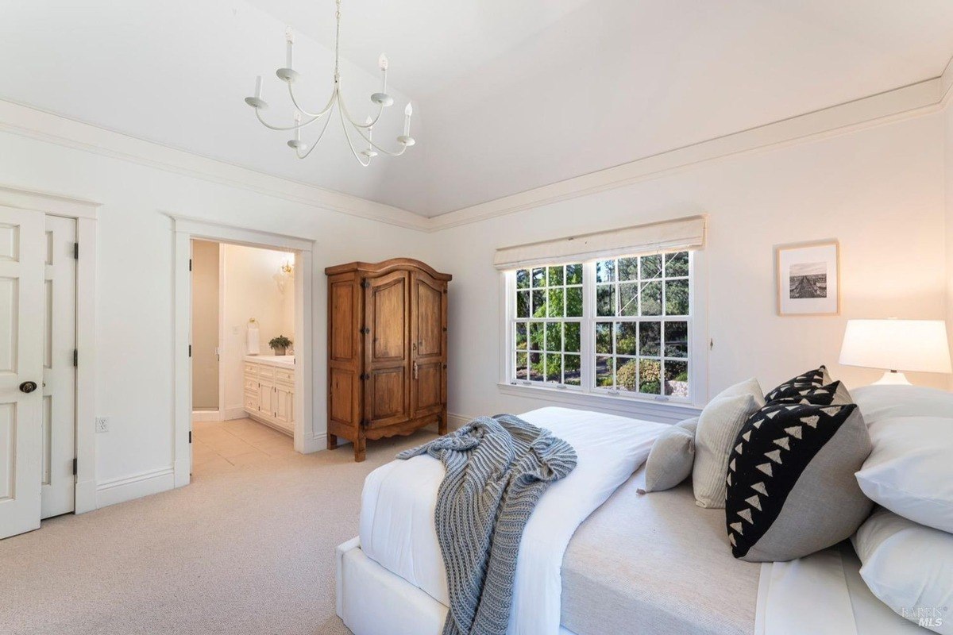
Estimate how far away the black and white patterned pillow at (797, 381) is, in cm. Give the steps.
Edges: (764, 400), (828, 373)
Physical span: about 28.0 cm
Span in pixels = sqrt((828 - 764)^2 + (400 - 373)^2) = 69 px
Focal length: about 390 px
Depth = focal length * physical span / span in pixels = 390 * 28.0 / 69 = 158.3 cm
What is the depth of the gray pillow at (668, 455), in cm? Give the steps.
Edges: (698, 417), (638, 492)
Physical span: about 34.8 cm
Span in pixels = sqrt((698 - 638)^2 + (492 - 417)^2) = 96 px
Depth = focal length * physical span / span in pixels = 390 * 34.8 / 96 = 141.4 cm
